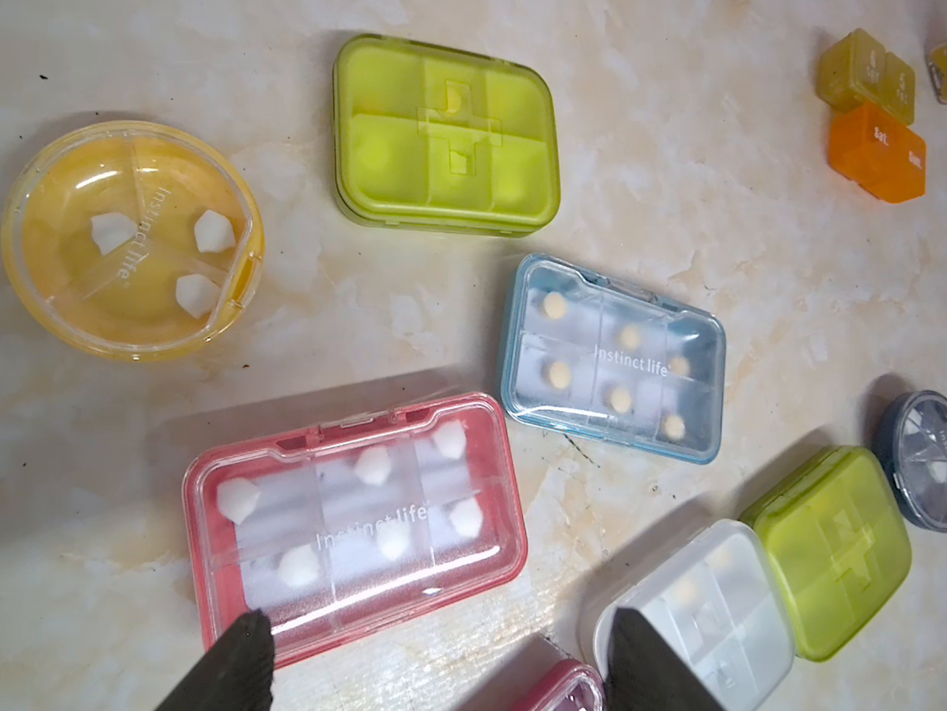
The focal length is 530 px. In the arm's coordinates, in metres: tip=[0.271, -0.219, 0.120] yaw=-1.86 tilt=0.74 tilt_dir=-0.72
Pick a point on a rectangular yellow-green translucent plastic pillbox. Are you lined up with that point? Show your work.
Rectangular yellow-green translucent plastic pillbox: pixel (445, 117)
Where the gripper would land if lowered vertically: (334, 565)
Error right in the image ≈ 0.040 m
Error up in the image ≈ 0.160 m
Image right, in the arm's axes = (cos(yaw), sin(yaw)) = (cos(-1.86), sin(-1.86)) = (-0.285, -0.958)
Image up, in the arm's axes = (-sin(yaw), cos(yaw)) = (0.958, -0.285)
Move = error right × image right + error up × image up = 0.040 × (-0.285, -0.958) + 0.160 × (0.958, -0.285) = (0.142, -0.084) m
New position = tip + move = (0.271, -0.219) + (0.142, -0.084) = (0.413, -0.303) m
Length of the move = √(0.142² + (-0.084)²) = 0.165 m
Lined up (within 0.02 m)? 0.165 ≥ 0.02, so no
